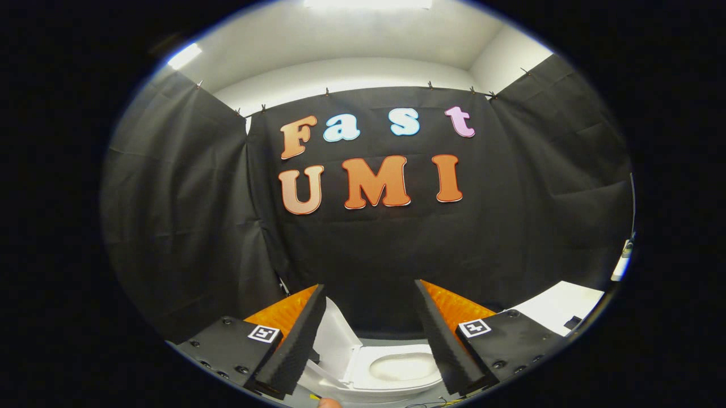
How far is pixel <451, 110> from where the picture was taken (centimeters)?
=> ~108.0 cm
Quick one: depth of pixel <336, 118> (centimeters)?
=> ~114.8 cm
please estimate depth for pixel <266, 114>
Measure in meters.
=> ~1.287 m
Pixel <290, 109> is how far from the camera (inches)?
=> ~49.2 in
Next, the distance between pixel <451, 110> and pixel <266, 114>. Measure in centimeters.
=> ~156.6 cm
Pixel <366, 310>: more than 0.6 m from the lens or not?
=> Yes
